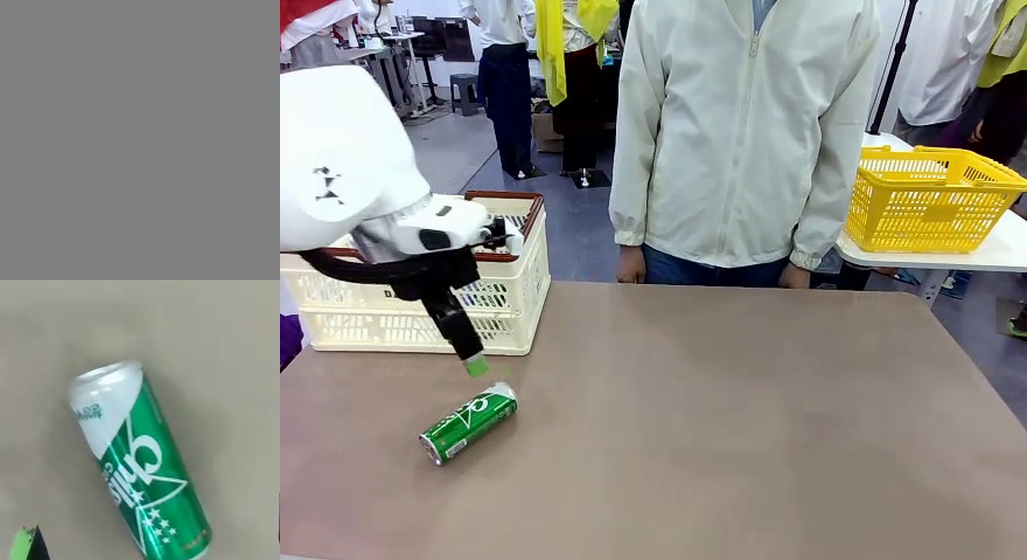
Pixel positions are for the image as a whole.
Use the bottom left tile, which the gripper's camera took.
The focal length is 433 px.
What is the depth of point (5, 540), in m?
0.301
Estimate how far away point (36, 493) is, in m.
0.300
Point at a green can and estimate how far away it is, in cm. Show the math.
Location: (140, 462)
Edges: (106, 481), (177, 449)
Apparent size = √((177 − 106)² + (481 − 449)²) = 78 px
True size ≈ 4.9 cm
Depth = focal length × true size ÷ apparent size = 433 × 4.9 ÷ 78 = 27.2 cm
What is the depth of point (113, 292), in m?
0.292
